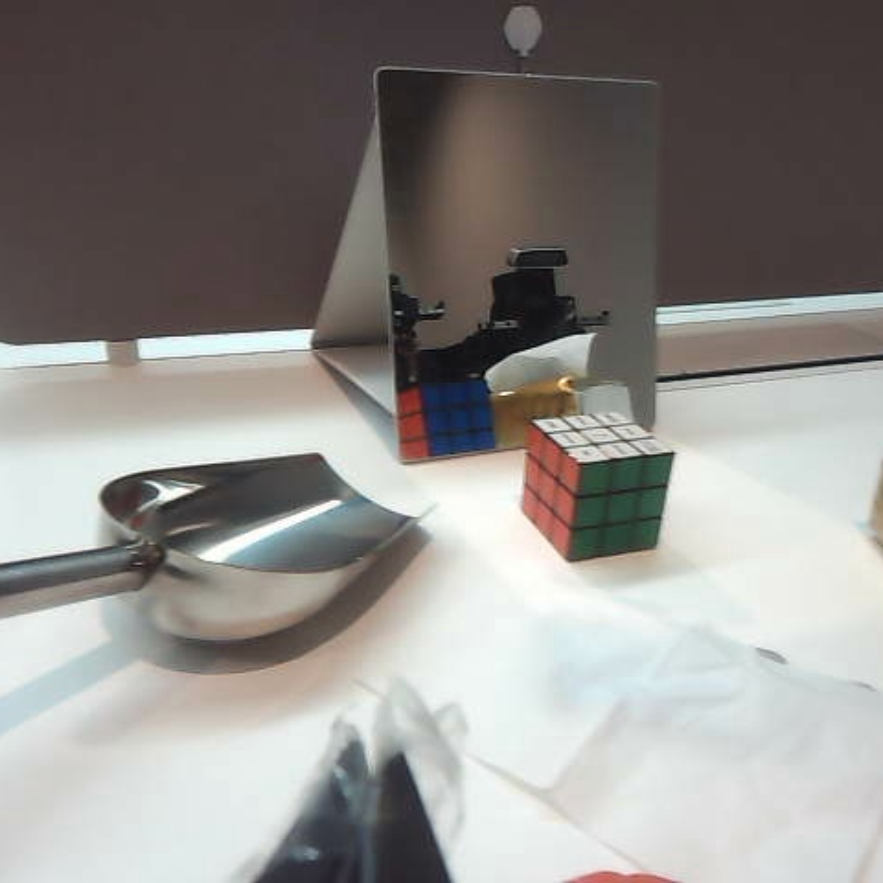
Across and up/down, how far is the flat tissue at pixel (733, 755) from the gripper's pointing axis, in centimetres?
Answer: right: 11.5 cm, down: 18.1 cm
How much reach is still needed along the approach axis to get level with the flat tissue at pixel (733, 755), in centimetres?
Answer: ~16.0 cm
